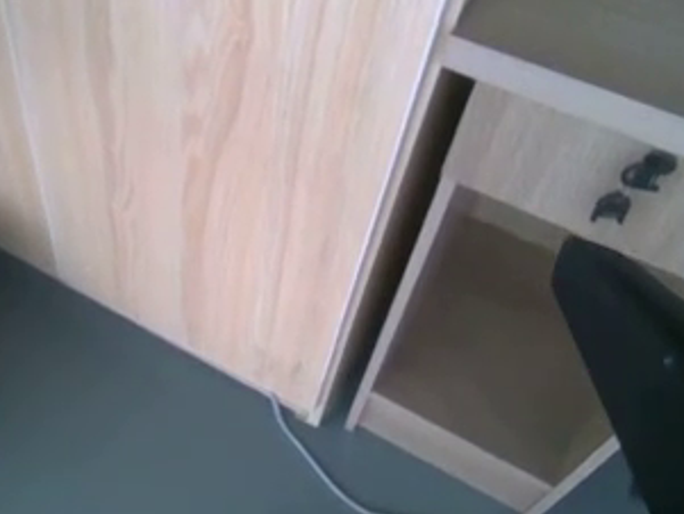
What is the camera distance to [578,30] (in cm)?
62.5

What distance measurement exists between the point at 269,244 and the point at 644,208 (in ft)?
1.192

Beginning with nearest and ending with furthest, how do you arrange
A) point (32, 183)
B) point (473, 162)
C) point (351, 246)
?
point (473, 162), point (351, 246), point (32, 183)

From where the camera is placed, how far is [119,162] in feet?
2.757

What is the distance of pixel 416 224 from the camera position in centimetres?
84.4

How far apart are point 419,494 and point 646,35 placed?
710 mm

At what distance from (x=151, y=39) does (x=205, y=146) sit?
4.75 inches

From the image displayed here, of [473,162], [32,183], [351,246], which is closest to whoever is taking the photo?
[473,162]

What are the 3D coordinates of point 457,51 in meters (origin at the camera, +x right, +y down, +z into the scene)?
(0.084, -0.153, 0.605)

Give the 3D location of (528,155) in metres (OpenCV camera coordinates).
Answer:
(0.146, -0.080, 0.657)

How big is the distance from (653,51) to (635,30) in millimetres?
25

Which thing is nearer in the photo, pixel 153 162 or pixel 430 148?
pixel 430 148

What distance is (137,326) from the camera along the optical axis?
1.183 meters

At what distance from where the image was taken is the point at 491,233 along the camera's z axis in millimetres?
1274

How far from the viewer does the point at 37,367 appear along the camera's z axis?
3.604 ft

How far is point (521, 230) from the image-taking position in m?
1.277

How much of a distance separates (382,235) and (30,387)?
0.633 metres

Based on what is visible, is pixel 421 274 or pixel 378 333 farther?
pixel 378 333

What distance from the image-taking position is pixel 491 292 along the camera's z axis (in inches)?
47.11

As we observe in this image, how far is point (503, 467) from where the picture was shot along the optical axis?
1.040 metres

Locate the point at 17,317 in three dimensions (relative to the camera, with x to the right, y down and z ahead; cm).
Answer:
(-51.9, 9.7, 114.5)

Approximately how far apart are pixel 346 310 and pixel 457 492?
42.0 centimetres

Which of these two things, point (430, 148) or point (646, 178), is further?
point (430, 148)
